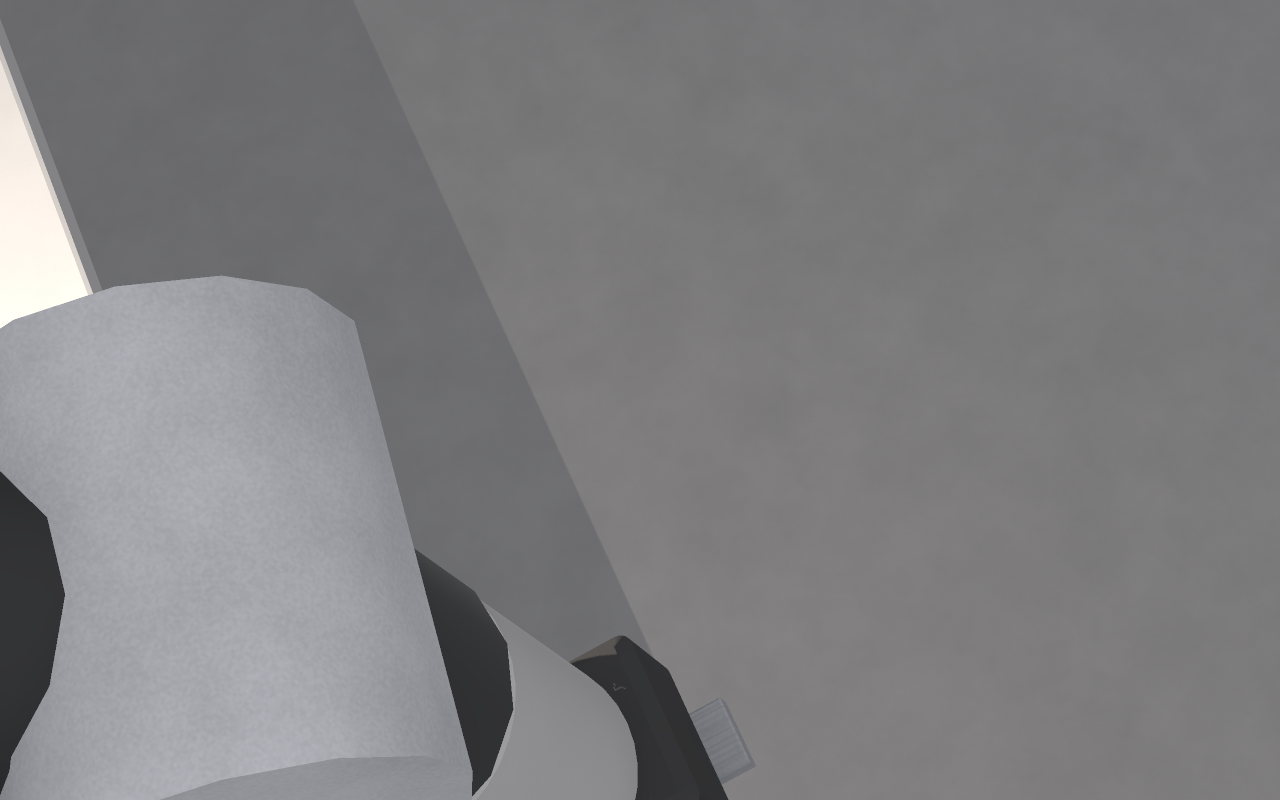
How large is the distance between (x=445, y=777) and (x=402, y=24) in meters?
1.55

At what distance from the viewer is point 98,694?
1.066 ft

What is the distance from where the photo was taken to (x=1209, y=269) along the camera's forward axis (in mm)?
1677

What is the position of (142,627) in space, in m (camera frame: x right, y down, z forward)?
(-0.072, 0.033, 0.328)

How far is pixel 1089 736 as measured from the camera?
1563 millimetres

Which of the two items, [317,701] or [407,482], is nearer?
[317,701]

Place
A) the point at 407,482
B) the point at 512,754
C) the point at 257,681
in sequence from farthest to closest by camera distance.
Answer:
1. the point at 407,482
2. the point at 512,754
3. the point at 257,681

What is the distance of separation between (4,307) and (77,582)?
707 millimetres

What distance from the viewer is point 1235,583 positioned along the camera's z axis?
1.59 metres

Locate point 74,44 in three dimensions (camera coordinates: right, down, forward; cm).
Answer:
(-47.1, -29.6, 188.4)

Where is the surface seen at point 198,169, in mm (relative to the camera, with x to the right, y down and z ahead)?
(-356, -186, 1824)

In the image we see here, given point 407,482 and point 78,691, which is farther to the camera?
point 407,482

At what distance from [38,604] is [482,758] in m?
0.11

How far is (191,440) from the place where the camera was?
0.34 meters

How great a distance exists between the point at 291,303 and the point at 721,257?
1379 mm

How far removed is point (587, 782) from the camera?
18.08 inches

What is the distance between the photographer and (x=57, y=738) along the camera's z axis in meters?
0.33

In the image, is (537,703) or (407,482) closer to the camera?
(537,703)

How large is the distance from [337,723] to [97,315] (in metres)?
0.07

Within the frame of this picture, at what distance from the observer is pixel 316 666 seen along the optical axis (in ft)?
1.08

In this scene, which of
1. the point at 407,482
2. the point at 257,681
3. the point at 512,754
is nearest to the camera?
the point at 257,681

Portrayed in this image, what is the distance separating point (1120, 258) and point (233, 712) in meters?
1.44

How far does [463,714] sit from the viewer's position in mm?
401
